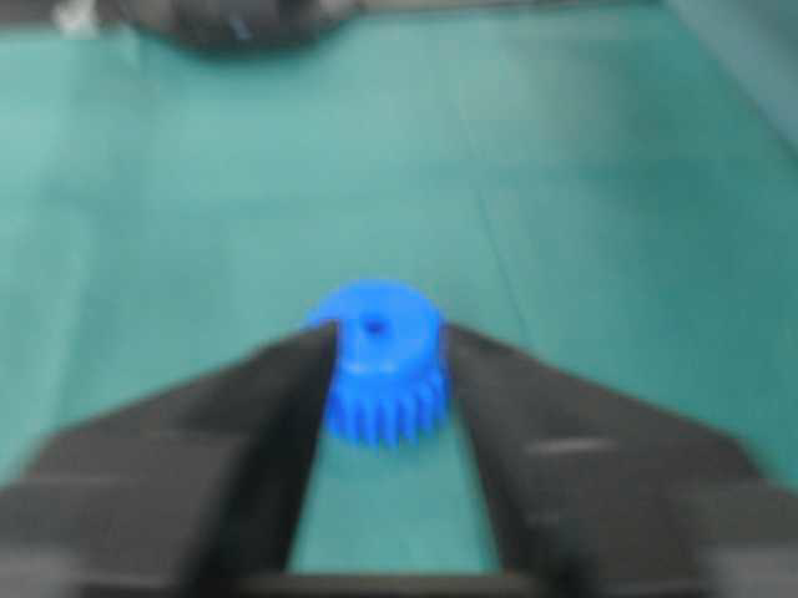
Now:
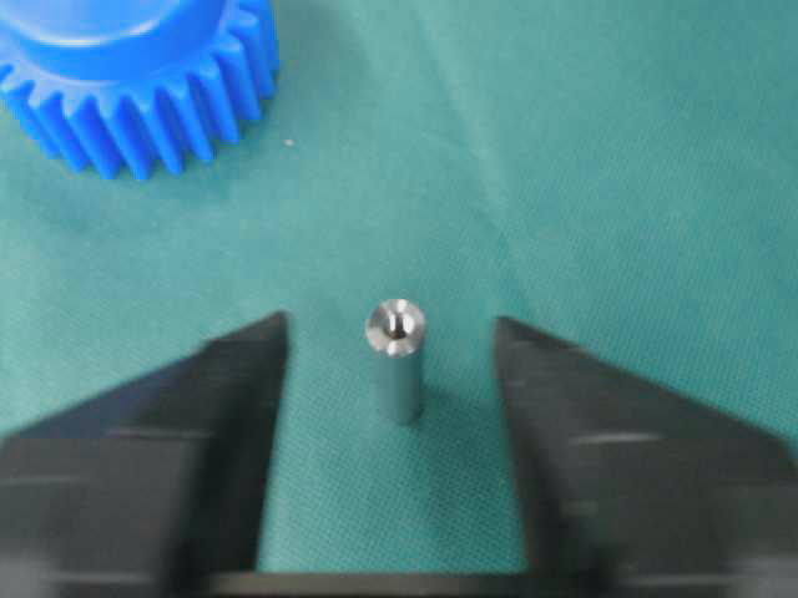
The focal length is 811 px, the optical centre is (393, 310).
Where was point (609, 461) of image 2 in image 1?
on the gripper
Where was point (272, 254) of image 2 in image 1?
[442, 493]
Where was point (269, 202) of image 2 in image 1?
[442, 461]
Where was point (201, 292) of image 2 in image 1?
[398, 510]
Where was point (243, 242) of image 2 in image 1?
[425, 483]
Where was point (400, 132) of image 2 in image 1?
hidden
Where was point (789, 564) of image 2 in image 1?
on the gripper
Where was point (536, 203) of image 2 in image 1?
hidden
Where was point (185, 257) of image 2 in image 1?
[390, 488]
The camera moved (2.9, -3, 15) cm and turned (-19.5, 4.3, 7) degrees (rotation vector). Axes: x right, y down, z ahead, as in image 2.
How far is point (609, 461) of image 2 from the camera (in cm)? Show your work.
Same point in image 1: it moves with the camera, so can't triangulate
Depth ≈ 9.5 cm
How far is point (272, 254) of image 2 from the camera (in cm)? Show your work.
Same point in image 1: (442, 493)
Lens distortion: small
With the camera's turn undone = (442, 493) rotated by (19.5, -4.3, -7) degrees = (385, 211)
Shift in x = 385 − 272 = 113 px
Pixels from centre = 385 − 393 = -8 px
Depth = (focal length × move right − pixels from centre × move ahead) ÷ shift = (811 × 2.9 − (-8) × 15) ÷ 113 = (2351.9 − (-120)) ÷ 113 = 2471.9 ÷ 113 = 21.9 cm
